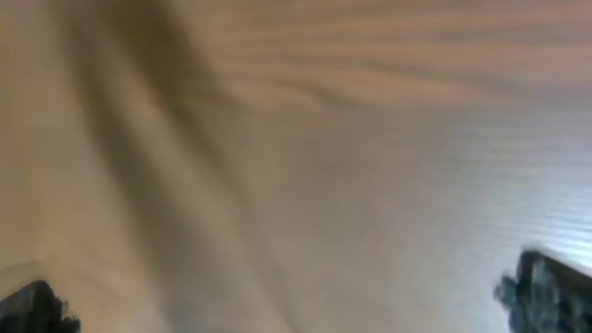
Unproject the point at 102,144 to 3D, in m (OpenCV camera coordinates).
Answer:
(-0.224, -0.026, 0.509)

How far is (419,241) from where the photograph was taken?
22.9 cm

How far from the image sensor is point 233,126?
314mm

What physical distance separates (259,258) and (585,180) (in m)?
0.22

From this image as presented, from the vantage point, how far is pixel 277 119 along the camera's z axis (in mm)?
280

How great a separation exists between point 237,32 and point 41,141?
560 millimetres

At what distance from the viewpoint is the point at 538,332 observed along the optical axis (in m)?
0.09

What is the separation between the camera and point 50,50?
1.843 feet

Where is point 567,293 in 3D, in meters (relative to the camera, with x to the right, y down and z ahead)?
(0.045, 0.021, 0.079)

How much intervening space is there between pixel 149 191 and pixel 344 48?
287 mm

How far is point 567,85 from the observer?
164 mm

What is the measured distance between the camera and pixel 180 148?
37.7 centimetres

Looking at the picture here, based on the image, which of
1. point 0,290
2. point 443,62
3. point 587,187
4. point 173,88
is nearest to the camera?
point 587,187

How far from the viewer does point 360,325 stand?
27.6cm

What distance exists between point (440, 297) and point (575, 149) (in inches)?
3.84

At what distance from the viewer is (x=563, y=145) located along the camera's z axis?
171 mm

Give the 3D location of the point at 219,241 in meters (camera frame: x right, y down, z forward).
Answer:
(-0.063, 0.061, 0.370)

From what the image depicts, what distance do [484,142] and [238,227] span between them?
20.2 centimetres

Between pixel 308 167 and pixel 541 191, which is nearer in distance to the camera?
pixel 541 191

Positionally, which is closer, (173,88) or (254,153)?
(254,153)

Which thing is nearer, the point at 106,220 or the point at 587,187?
the point at 587,187

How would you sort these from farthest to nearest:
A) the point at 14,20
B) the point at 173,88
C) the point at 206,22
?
1. the point at 14,20
2. the point at 173,88
3. the point at 206,22

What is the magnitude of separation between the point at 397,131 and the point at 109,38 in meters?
0.33
